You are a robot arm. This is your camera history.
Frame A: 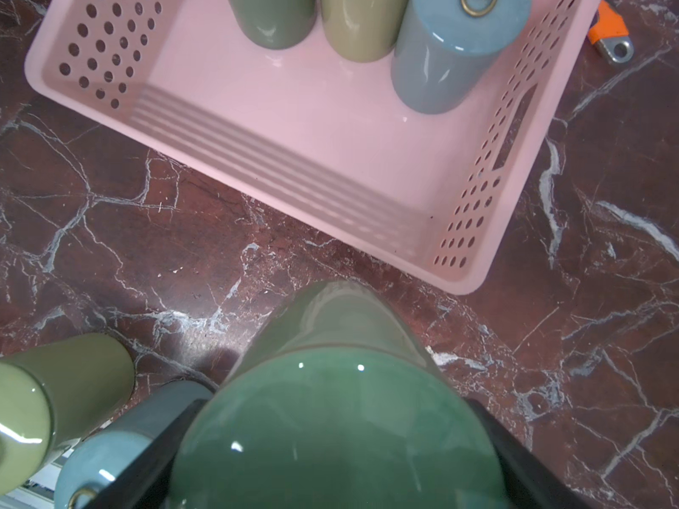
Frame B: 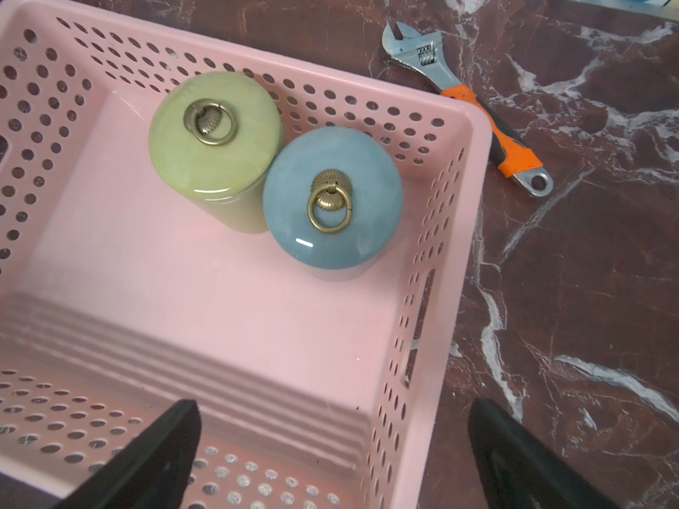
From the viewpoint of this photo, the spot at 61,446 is 15.9 centimeters away.
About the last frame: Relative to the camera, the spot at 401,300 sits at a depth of 22.8 centimeters.
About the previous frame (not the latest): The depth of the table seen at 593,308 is 28.0 centimeters.
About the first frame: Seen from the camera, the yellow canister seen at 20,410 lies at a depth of 18.0 centimeters.
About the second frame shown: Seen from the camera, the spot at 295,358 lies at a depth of 22.8 centimeters.
